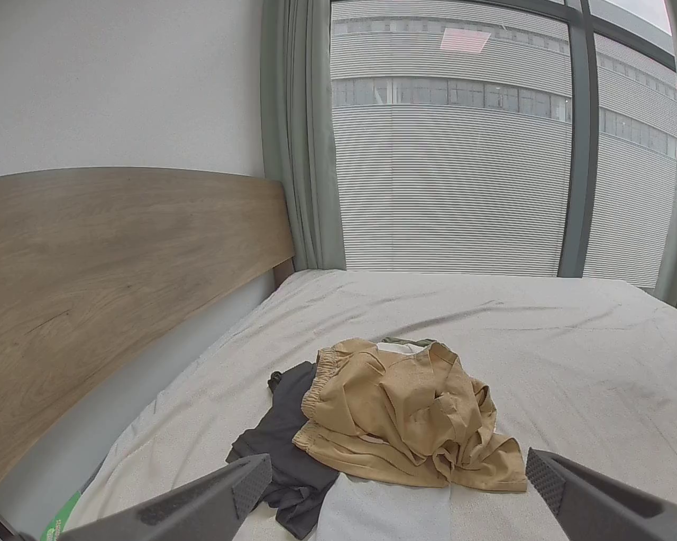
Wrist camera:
What distance separates the spot at pixel [305, 196] from the camera, in m? A rough figure will do. Leave out the unit.
Answer: 1.4
Report the depth value at the spot at pixel [589, 386]. In m, please. A rough figure will do. Leave out the unit.
Answer: 0.4
What is the depth value of the spot at pixel [371, 104], in m? A rough figure will do. Leave out the unit.
Answer: 1.4
How far does the camera sit from the spot at pixel [417, 302], in m? A rough figure will do. Leave out the unit.
Answer: 0.9
Can you tell how far the spot at pixel [551, 245] is from the camera, in m? A rough figure will do. Leave out the unit.
Answer: 1.4
